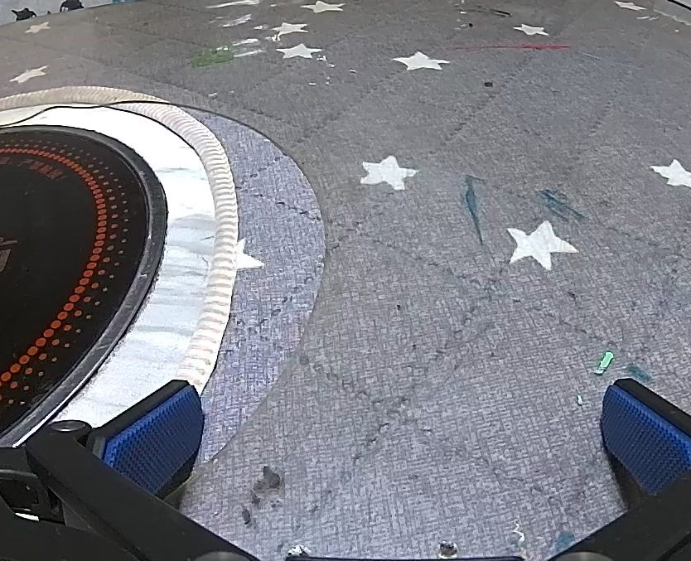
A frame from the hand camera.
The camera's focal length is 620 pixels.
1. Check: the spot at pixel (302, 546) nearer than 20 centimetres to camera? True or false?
True.
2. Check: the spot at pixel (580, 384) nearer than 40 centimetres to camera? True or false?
True.
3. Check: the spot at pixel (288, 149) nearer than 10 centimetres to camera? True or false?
False.
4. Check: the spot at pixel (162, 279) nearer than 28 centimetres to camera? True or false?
True.
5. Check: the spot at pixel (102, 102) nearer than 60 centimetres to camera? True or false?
True.
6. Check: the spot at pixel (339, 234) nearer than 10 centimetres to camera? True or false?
False.
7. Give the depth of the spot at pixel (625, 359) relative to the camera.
16.5 centimetres.
